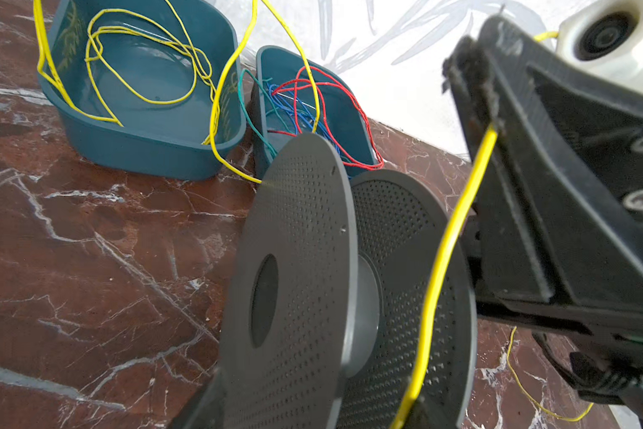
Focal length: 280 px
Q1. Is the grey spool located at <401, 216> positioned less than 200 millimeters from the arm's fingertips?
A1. Yes.

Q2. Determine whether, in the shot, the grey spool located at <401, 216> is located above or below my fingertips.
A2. Above.

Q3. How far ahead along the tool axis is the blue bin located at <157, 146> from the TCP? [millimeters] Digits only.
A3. 192

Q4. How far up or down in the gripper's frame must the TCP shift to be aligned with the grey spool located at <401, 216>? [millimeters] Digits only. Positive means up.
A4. 21

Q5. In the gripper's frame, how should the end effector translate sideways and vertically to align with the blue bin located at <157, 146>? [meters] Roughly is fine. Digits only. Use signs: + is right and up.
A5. -0.13, 0.04

